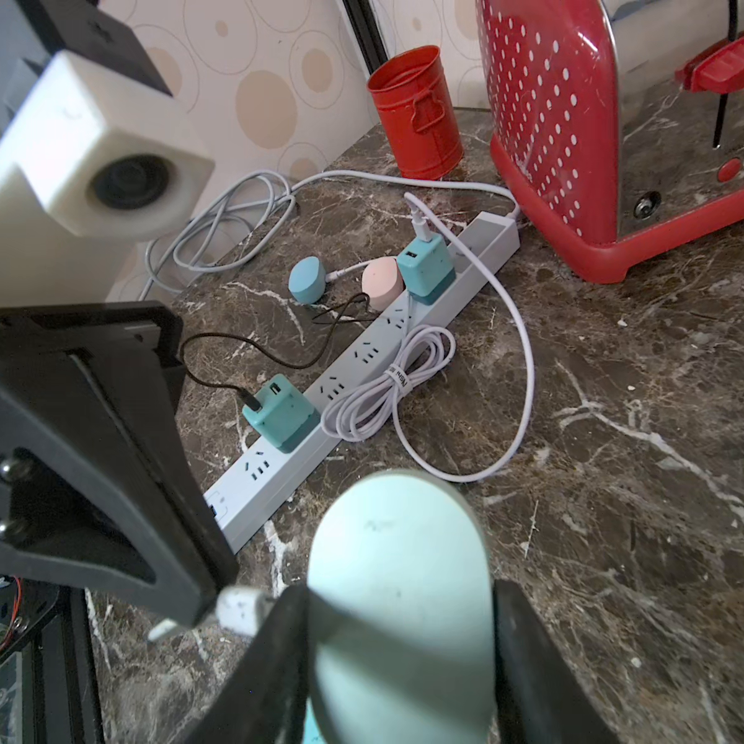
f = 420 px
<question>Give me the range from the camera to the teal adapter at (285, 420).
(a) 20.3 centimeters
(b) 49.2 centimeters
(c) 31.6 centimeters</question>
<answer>c</answer>
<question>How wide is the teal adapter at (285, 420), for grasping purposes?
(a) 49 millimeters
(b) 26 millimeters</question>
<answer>a</answer>
